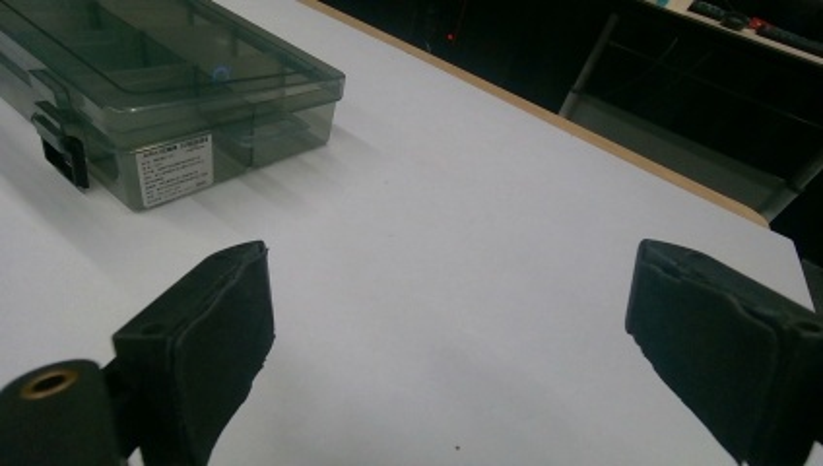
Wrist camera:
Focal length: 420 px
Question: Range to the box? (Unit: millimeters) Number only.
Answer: 175

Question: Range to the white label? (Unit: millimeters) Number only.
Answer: 189

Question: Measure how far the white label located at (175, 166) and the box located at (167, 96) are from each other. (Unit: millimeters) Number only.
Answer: 31

